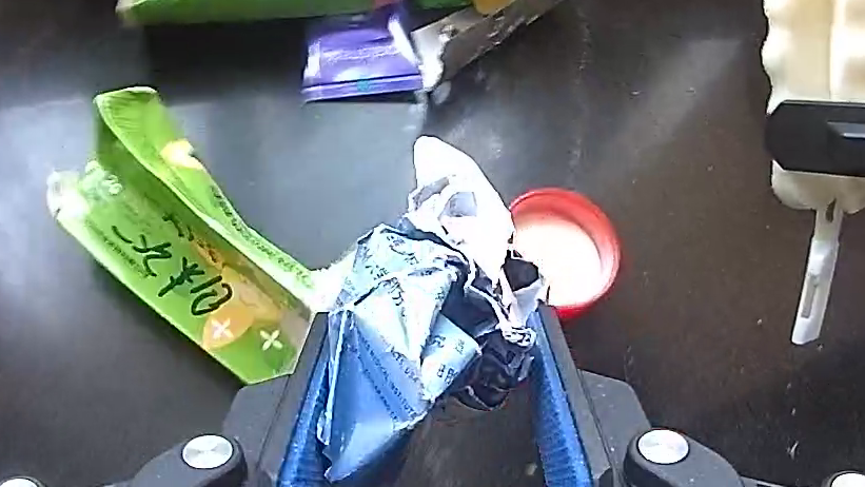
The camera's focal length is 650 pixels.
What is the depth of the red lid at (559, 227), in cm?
26.1
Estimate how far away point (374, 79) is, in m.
0.284
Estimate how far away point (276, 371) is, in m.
0.198
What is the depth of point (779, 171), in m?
0.156
